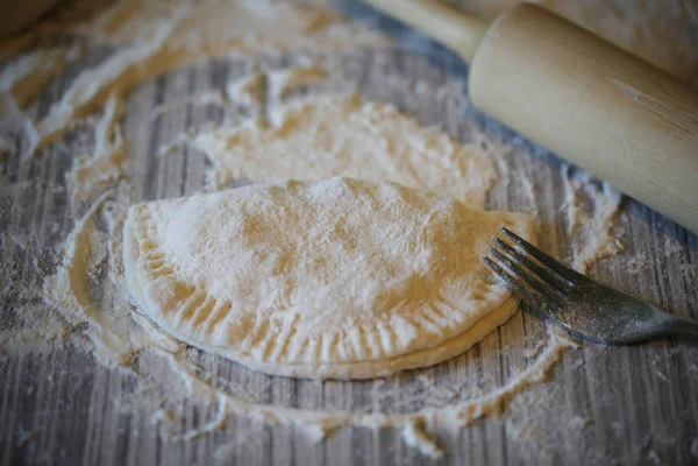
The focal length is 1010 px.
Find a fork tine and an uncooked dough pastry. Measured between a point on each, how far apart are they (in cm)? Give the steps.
Fork tine: at (543, 258), depth ≈ 41.2 cm
Uncooked dough pastry: at (320, 275), depth ≈ 40.2 cm
Offset across the image ≈ 9.1 cm
Depth offset = 41.2 − 40.2 = 1.0 cm
Total distance = √(offset across the image² + depth offset²) = √(9.1² + 1.0²) = 9.2 cm
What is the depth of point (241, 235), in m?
0.41
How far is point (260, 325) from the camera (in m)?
0.40
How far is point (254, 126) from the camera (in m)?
0.49
